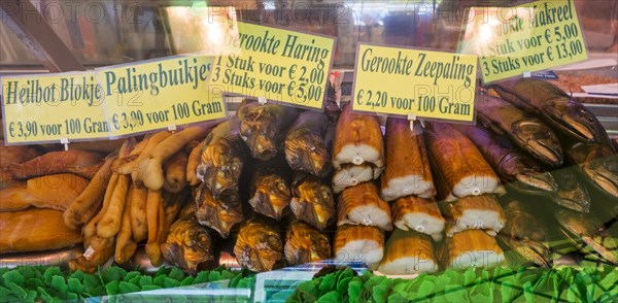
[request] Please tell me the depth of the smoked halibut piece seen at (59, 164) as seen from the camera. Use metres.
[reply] 1.002 metres
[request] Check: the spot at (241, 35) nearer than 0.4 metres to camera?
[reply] no
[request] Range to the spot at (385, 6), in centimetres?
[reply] 131.7 centimetres
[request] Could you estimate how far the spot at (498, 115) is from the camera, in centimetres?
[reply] 97.1 centimetres
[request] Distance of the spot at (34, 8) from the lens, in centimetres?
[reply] 100.9 centimetres
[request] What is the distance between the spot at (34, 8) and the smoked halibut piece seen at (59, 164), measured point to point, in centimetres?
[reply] 22.1 centimetres
